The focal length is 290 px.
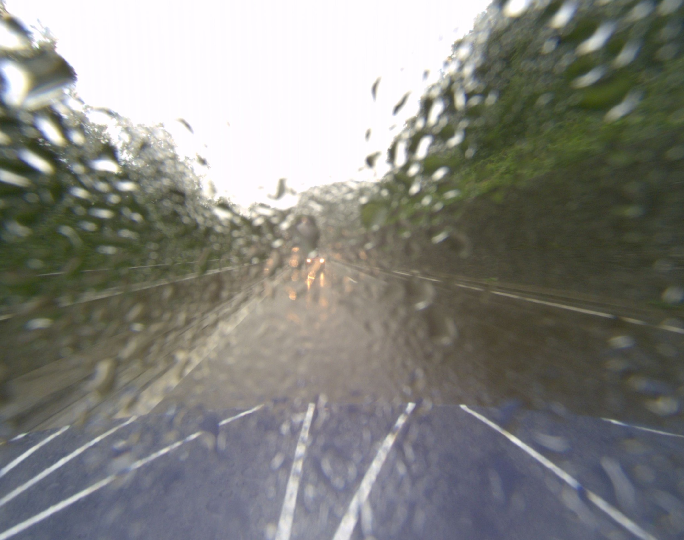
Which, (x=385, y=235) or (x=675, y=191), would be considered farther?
(x=385, y=235)

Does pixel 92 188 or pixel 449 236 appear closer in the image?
pixel 449 236

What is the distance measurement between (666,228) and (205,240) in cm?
4037

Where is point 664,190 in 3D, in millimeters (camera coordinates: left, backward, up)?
(-7852, -8048, 2000)

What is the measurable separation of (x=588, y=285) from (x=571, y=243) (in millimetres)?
1607

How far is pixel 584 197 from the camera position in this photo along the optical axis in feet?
33.5

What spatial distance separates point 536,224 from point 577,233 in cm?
198

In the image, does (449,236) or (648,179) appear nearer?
(648,179)

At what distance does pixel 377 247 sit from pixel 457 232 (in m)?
18.9

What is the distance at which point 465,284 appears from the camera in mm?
13877

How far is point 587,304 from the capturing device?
8768 mm

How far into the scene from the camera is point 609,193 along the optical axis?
944 cm

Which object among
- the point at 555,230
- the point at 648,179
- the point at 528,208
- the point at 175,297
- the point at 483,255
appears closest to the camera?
the point at 175,297

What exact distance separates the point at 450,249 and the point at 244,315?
13860mm

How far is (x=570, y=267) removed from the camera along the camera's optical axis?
9895mm

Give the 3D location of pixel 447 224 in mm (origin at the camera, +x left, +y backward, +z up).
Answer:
(-6610, -19543, 2957)

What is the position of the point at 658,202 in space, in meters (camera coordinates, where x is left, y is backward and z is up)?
(-7.70, -8.03, 1.69)

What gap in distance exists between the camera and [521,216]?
1290 cm

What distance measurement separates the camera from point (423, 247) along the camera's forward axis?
2236 centimetres

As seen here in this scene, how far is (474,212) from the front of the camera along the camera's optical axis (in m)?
16.7

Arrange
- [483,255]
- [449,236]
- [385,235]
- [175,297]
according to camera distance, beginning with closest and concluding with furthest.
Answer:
[175,297]
[483,255]
[449,236]
[385,235]

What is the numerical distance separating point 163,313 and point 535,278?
11728mm

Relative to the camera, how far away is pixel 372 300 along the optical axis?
10.1 meters
